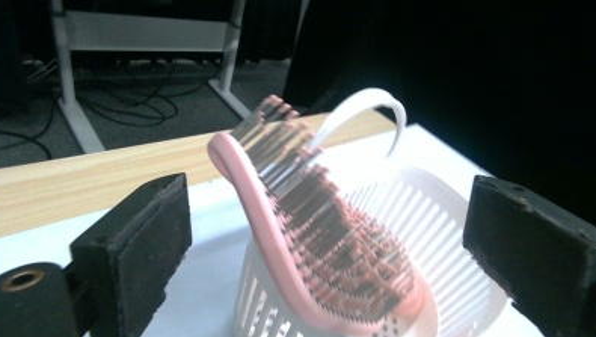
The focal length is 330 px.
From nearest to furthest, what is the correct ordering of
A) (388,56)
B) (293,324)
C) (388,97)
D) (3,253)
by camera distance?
(293,324) → (388,97) → (3,253) → (388,56)

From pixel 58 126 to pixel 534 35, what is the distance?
5.842 feet

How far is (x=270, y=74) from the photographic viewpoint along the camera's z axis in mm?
2240

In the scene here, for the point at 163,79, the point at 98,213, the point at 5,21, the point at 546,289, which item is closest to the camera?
the point at 546,289

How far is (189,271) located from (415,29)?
1.425m

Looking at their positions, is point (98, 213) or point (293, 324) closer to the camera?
point (293, 324)

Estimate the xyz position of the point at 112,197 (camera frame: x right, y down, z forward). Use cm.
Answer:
(-16.5, 2.5, 29.0)

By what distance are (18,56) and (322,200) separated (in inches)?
61.54

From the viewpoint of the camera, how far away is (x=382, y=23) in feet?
4.800

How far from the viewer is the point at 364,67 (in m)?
1.534

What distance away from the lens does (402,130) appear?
0.207 m

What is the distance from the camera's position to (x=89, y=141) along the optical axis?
1.238 meters

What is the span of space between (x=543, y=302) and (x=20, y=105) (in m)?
1.702

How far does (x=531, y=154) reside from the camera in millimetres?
1093

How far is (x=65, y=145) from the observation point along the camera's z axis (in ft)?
4.102

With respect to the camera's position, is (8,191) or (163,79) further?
(163,79)

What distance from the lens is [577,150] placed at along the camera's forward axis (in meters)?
1.006

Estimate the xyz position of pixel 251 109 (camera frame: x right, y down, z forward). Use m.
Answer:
(-0.256, -0.323, 1.802)

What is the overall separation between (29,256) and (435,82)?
4.560ft

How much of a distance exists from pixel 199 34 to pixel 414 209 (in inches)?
63.86

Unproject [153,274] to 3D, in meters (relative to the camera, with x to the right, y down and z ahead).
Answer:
(-0.033, 0.024, 0.074)

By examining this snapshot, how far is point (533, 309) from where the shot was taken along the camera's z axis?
7.1 cm

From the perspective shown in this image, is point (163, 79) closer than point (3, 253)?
No
